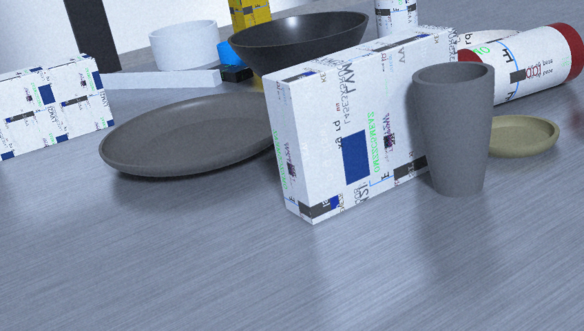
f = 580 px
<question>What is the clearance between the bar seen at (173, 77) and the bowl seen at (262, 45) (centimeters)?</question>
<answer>4.8 centimetres</answer>
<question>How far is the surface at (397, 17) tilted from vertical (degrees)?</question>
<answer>0 deg</answer>
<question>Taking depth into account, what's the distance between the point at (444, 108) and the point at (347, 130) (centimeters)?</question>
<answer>5.8 centimetres</answer>
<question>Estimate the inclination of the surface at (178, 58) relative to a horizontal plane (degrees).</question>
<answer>87 deg</answer>
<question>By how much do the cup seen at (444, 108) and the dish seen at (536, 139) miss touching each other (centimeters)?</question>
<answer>2.7 centimetres</answer>
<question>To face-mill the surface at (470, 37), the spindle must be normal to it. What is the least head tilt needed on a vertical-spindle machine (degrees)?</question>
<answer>81 deg</answer>
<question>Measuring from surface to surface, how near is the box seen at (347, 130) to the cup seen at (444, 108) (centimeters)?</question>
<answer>0.7 centimetres</answer>
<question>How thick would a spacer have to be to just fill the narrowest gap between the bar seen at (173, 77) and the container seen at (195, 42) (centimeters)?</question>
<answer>5.8 centimetres</answer>
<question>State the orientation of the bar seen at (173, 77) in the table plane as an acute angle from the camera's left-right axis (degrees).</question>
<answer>26 deg</answer>
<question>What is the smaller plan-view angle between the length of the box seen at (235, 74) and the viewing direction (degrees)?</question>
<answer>40 deg</answer>
